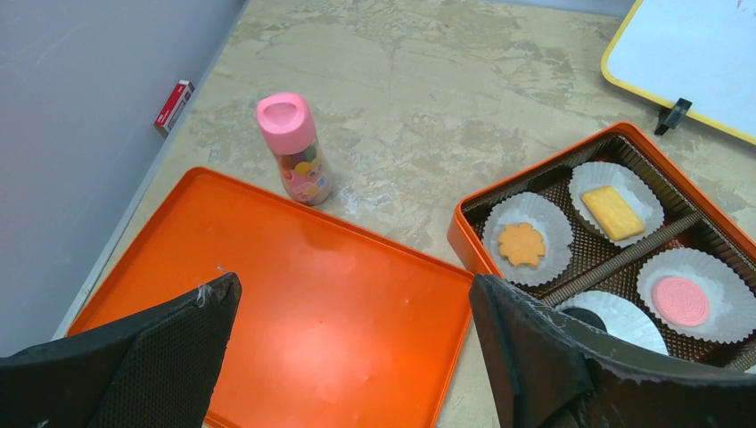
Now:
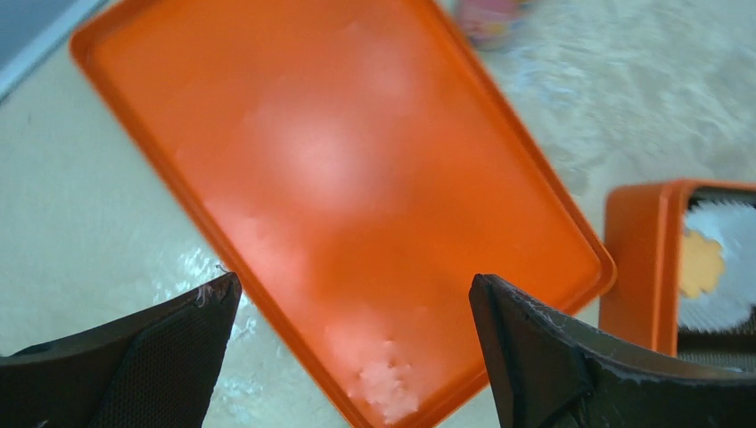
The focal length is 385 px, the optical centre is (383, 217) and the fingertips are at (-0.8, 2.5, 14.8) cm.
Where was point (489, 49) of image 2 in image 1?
[321, 201]
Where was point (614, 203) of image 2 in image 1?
[452, 238]
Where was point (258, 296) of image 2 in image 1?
out of view
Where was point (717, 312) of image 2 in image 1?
[557, 263]
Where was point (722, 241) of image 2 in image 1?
[531, 220]
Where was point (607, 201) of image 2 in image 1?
[448, 240]
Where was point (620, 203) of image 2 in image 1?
[453, 236]
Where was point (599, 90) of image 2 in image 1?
[402, 184]
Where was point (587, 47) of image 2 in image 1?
[381, 167]
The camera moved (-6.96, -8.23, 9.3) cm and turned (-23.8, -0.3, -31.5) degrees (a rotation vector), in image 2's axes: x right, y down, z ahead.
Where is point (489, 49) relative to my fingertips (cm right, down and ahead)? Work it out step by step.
In image 1: (321, 201)
Lens distortion: small
Corrected for the turn = (321, 201) rotated by (23.8, 0.3, 31.5) degrees = (382, 1)
Parallax in x = 382 - 489 = -107 px
Pixels from centre = 382 - 383 = -1 px
Depth = (focal length * move right - pixels from centre * move ahead) / parallax = (385 * (-6.96) - (-1) * 9.3) / (-107) = (-2679.6 - (-9.3)) / (-107) = -2670.3 / (-107) = 25.0 cm
Right of the camera = (x - centre x) * depth / focal length = (489 - 383) * 25.0 / 385 = 6.9 cm
Down from the camera = (y - centre y) * depth / focal length = (49 - 217) * 25.0 / 385 = -10.9 cm
From the fingertips = (right, down, depth) - fingertips = (6.9, -10.9, 25.0) - (-0.8, 2.5, 14.8) = (7.7, -13.4, 10.2) cm
If I closed now, would that point be between the fingertips? no
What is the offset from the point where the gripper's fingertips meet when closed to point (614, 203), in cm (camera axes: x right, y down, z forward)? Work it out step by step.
In image 1: (452, 238)
Lens distortion: small
Corrected for the turn = (452, 238) rotated by (23.8, 0.3, 31.5) degrees = (480, 117)
Parallax in x = 480 - 614 = -134 px
Pixels from centre = 480 - 383 = 97 px
Depth = (focal length * move right - pixels from centre * move ahead) / parallax = (385 * (-6.96) - 97 * 9.3) / (-134) = (-2679.6 - 902.1) / (-134) = -3581.7 / (-134) = 26.7 cm
Right of the camera ~ 16.2 cm
Down from the camera ~ -1.0 cm
From the fingertips = (right, down, depth) - fingertips = (16.2, -1.0, 26.7) - (-0.8, 2.5, 14.8) = (17.0, -3.5, 11.9) cm
If I closed now, would that point be between the fingertips? no
